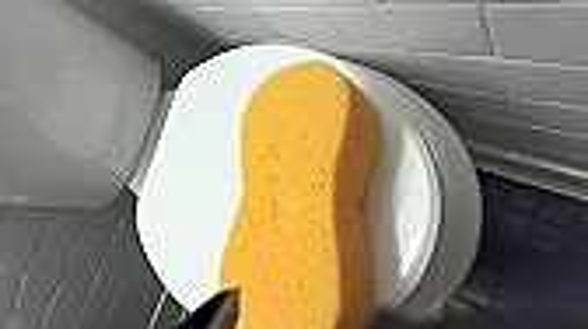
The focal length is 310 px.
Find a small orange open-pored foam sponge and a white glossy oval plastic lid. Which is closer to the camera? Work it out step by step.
Small orange open-pored foam sponge: at (295, 260), depth ≈ 22.5 cm
White glossy oval plastic lid: at (190, 194), depth ≈ 47.8 cm
Depths: 22.5 < 47.8
Closer to the camera: small orange open-pored foam sponge
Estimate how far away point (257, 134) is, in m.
0.28
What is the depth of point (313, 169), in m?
0.24
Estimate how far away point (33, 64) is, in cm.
44.3
